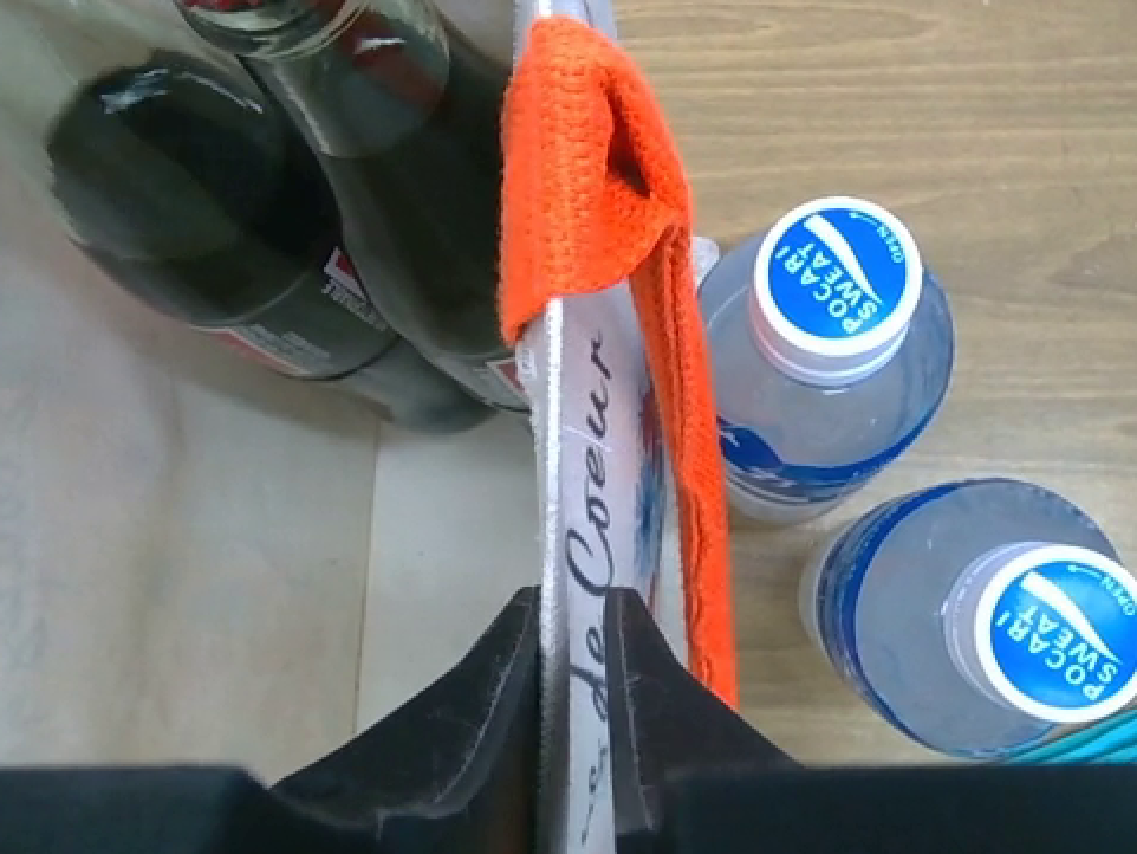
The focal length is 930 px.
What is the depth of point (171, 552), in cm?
27.0
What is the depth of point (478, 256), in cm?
17.5
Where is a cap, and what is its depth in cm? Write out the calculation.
Location: (835, 268)
Edges: (798, 378), (867, 204)
Size in the image = √((867 − 798)² + (378 − 204)²) = 187 px
Physical size ≈ 3.4 cm
Distance = focal length × physical size / size in the image = 930 × 3.4 / 187 = 16.9 cm
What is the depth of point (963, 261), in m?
0.367
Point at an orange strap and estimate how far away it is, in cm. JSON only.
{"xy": [594, 180], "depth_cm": 12.0}
